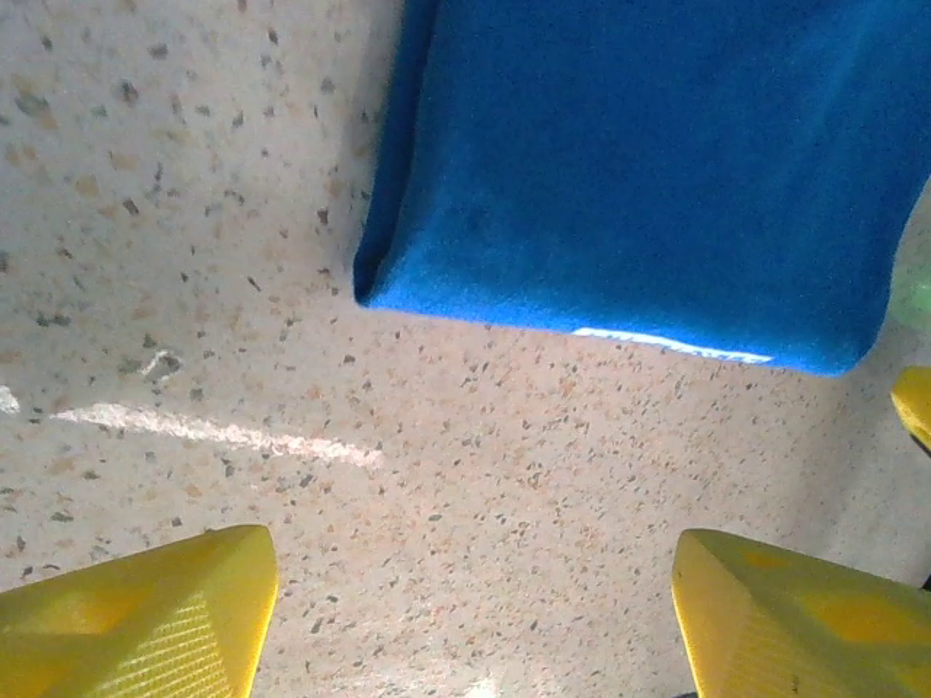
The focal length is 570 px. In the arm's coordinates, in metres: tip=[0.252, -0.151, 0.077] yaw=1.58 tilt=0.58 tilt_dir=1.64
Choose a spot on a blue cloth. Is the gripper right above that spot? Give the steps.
Blue cloth: at (690, 175)
Where the gripper would land: (334, 395)
Error right in the image ≈ 0.098 m
Error up in the image ≈ 0.048 m
Image right, in the arm's axes = (cos(yaw), sin(yaw)) = (cos(1.58), sin(1.58)) = (-0.009, 1.000)
Image up, in the arm's axes = (-sin(yaw), cos(yaw)) = (-1.000, -0.009)
Move = error right · image right + error up · image up = 0.098 · (-0.009, 1.000) + 0.048 · (-1.000, -0.009) = (-0.049, 0.098) m
Target = tip + move = (0.252, -0.151) + (-0.049, 0.098) = (0.203, -0.053) m
Distance to move = √((-0.049)² + 0.098²) = 0.110 m
Lined up (within 0.02 m)? 0.110 ≥ 0.02, so no
